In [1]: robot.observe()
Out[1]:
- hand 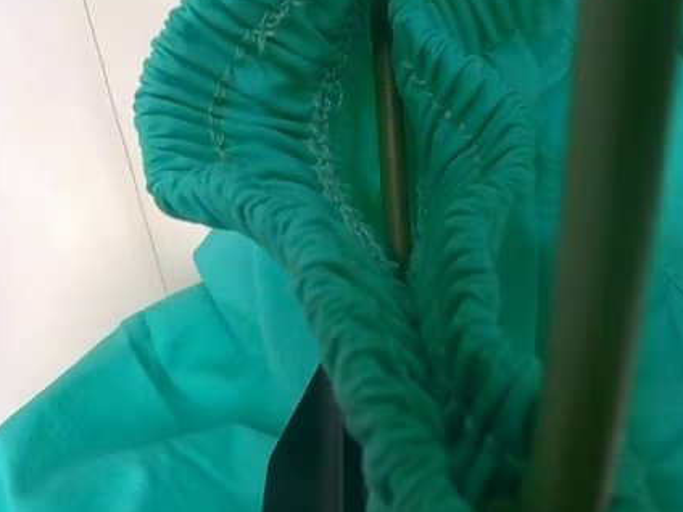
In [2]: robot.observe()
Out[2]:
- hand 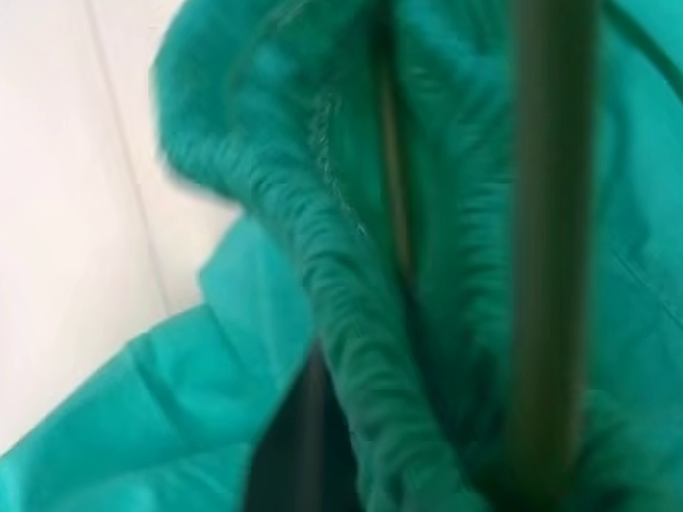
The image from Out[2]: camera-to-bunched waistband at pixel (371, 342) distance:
2.4 inches.
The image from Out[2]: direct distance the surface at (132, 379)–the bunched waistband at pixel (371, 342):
3.3 inches.
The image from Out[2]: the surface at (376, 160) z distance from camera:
3.6 inches.
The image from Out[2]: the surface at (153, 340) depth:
5.3 inches.
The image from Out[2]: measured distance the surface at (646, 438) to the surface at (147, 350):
3.8 inches.
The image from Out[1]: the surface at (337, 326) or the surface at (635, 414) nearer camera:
The surface at (337, 326).
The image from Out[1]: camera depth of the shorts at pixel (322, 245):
2.6 inches.
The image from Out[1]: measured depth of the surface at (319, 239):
2.7 inches.
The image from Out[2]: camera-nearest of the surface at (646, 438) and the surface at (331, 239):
The surface at (331, 239).
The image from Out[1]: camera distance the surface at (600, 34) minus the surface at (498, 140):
-1.5 inches.
